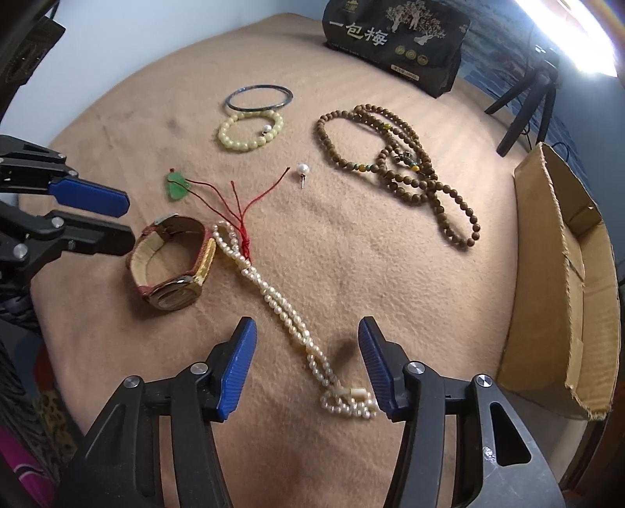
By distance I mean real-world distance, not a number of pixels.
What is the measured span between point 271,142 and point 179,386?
7.19 inches

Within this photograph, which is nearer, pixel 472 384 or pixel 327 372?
pixel 472 384

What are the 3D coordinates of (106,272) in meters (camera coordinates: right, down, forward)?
(-0.150, 0.009, 0.133)

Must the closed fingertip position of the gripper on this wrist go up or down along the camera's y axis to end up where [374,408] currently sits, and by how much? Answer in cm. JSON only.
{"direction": "down", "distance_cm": 4.6}

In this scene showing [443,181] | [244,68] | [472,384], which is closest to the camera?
[472,384]

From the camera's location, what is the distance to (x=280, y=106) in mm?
200

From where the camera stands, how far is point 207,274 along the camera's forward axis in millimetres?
137

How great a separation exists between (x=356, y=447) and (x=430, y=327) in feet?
0.275

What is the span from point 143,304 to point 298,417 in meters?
0.116

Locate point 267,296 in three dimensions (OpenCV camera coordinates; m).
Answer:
(-0.022, 0.020, 0.132)

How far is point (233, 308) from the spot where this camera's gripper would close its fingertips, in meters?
0.044

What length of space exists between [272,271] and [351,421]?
9.7 centimetres

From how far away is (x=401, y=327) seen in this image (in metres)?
0.129

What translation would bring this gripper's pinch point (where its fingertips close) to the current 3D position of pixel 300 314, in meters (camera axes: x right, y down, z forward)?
(-0.005, -0.007, 0.001)

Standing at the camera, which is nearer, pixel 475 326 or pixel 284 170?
pixel 475 326

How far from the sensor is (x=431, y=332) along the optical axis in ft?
0.421

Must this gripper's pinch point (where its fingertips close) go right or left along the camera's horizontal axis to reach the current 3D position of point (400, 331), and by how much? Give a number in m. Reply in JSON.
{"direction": "right", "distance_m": 0.053}

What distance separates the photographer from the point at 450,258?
14.8 cm

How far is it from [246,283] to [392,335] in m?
0.090

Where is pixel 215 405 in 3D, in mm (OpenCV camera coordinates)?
(-30, 47, 64)

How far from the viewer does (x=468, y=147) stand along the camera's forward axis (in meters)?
0.205

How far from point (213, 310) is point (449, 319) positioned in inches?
5.71

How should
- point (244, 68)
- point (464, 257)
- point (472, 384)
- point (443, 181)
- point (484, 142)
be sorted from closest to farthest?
point (472, 384)
point (464, 257)
point (443, 181)
point (484, 142)
point (244, 68)

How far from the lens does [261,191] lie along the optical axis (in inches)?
6.32

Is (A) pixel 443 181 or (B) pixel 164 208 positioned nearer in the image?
(B) pixel 164 208

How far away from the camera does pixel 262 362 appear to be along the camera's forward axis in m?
0.120

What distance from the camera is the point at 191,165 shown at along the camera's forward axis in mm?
171
